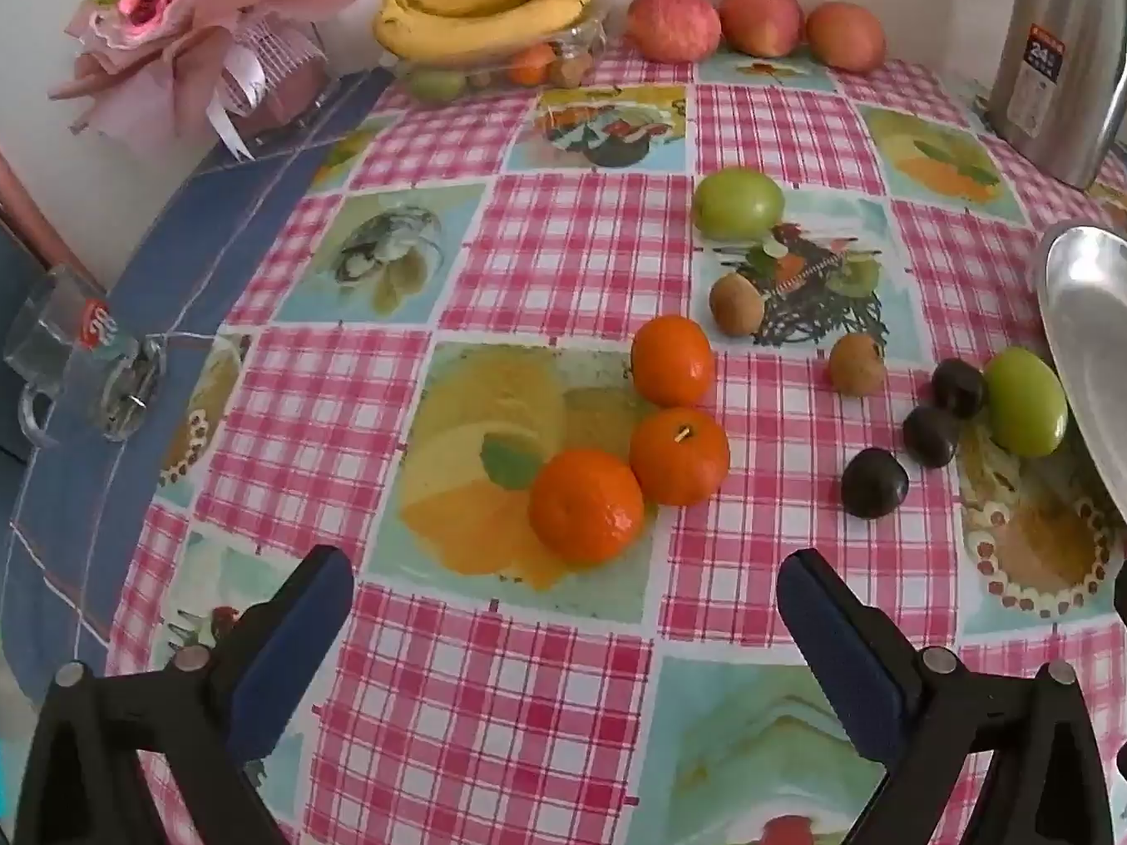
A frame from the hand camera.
Tell me if the tangerine at (585,502) would slide into a 0.8 inches opening without touching the sides. Reply YES or NO. NO
Depth estimate for the tangerine at (585,502), please. A rough figure will do. That's 6 inches.
